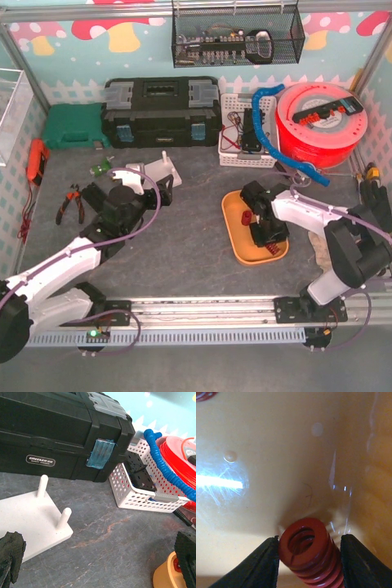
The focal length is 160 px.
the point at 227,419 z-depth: 0.07 m
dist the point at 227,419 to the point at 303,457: 0.04 m
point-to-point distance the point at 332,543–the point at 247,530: 0.05 m
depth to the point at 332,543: 0.09 m
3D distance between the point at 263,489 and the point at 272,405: 0.04 m
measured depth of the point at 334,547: 0.09 m
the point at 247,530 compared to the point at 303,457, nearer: the point at 303,457
